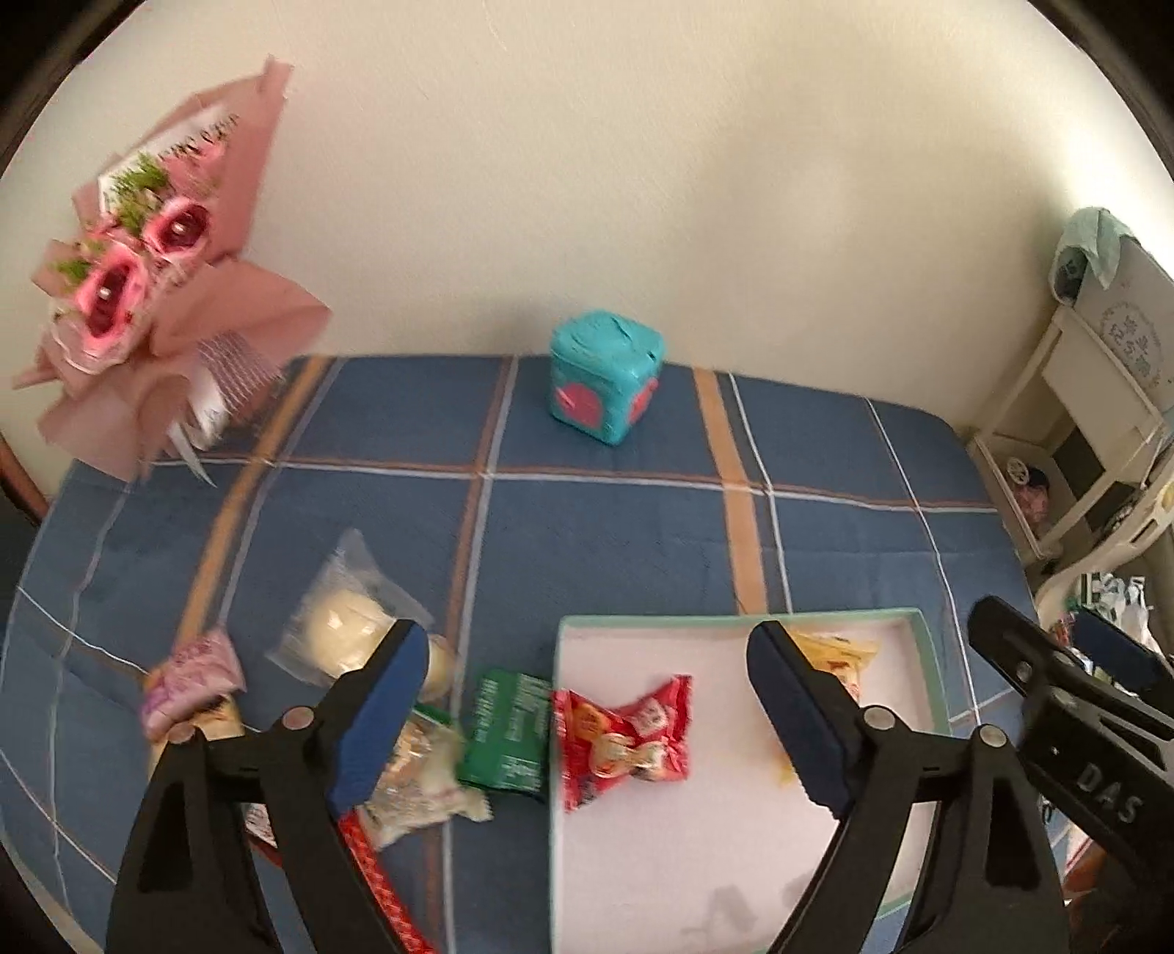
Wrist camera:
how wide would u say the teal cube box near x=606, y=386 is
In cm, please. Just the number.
9.7
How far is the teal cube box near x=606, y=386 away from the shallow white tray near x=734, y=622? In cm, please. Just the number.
20.6
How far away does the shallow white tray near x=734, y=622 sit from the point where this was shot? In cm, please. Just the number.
30.0
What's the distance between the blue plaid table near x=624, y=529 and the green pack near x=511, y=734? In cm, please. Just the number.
17.4
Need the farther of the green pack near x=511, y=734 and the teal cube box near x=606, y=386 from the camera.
teal cube box
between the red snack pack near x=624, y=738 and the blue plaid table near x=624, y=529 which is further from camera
blue plaid table
